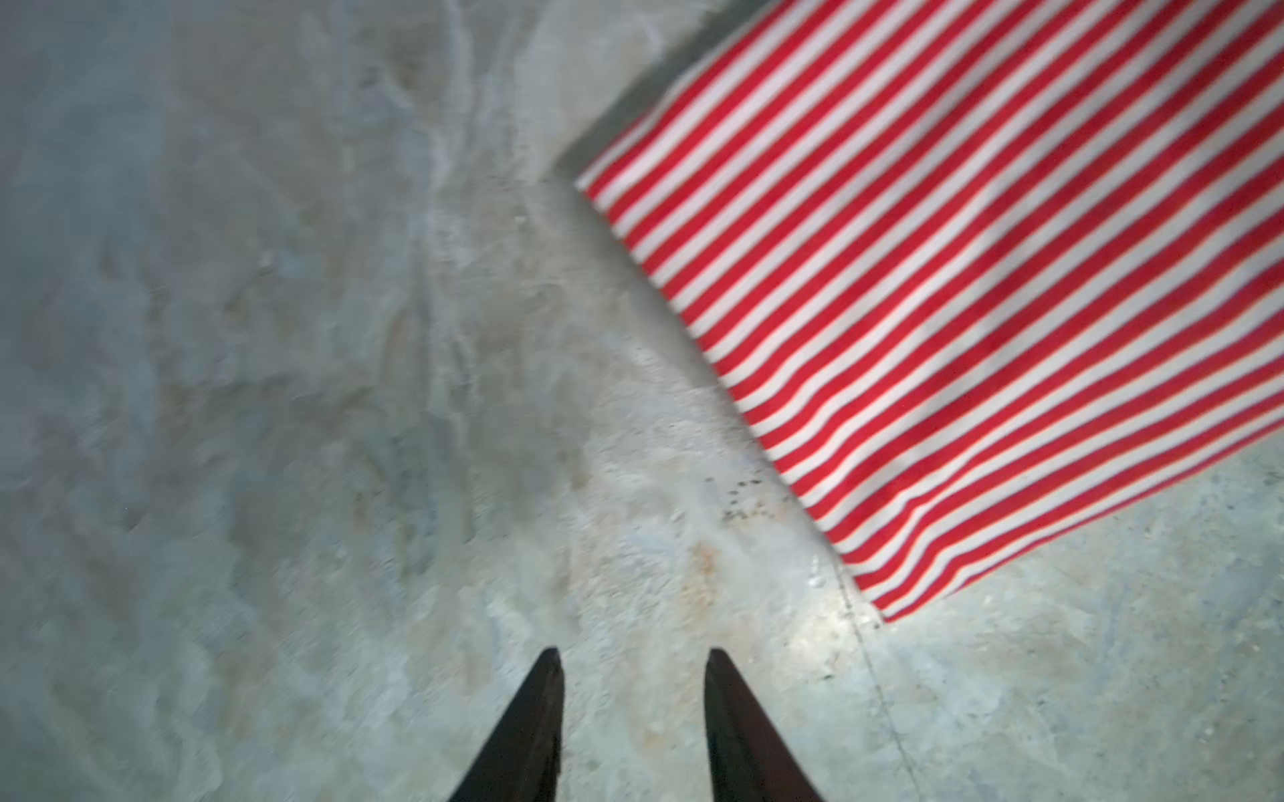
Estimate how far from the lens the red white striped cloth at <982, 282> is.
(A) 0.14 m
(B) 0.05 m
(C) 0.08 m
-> A
